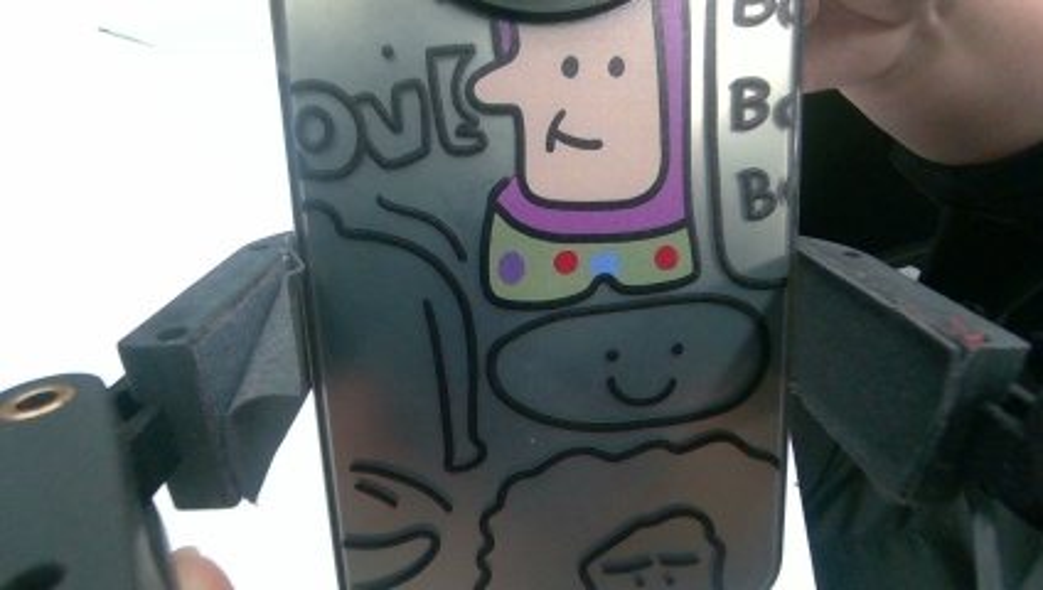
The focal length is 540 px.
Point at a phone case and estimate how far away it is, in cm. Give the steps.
Position in the image: (542, 153)
Edges: (308, 295), (785, 295)
Apparent size = 785 - 308 = 477 px
Physical size ≈ 7.3 cm
Depth = focal length · physical size / apparent size = 540 · 7.3 / 477 = 8.3 cm
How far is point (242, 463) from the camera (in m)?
0.07
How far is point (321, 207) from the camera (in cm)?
7.5
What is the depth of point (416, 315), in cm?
7.7
